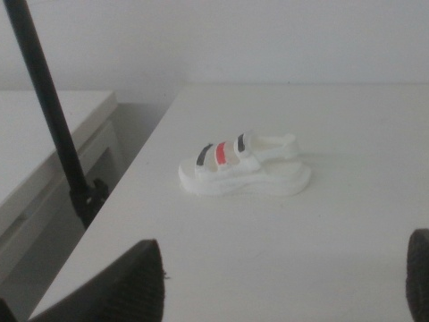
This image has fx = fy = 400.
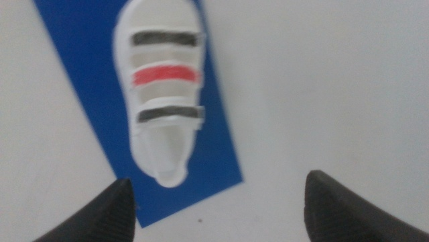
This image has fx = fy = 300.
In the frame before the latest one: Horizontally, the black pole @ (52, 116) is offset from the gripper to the left.
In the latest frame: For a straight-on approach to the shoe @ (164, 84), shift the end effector 4 cm left and 2 cm up.
